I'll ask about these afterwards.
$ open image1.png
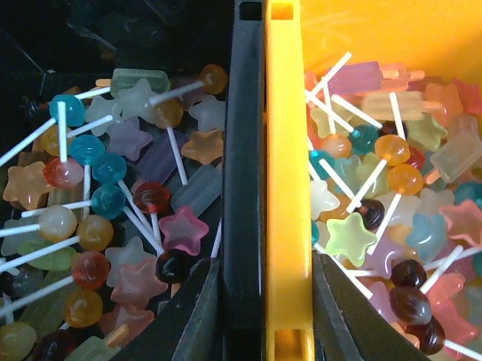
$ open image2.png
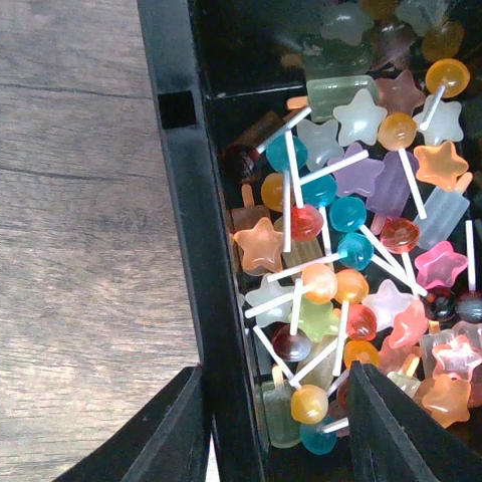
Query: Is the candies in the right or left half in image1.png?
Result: Right
